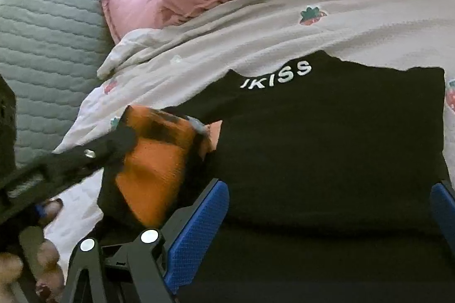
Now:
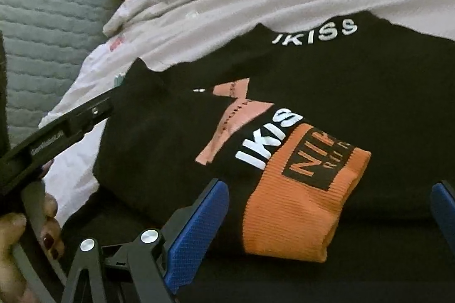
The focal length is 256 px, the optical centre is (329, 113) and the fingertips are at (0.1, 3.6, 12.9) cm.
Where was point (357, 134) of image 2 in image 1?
[317, 163]
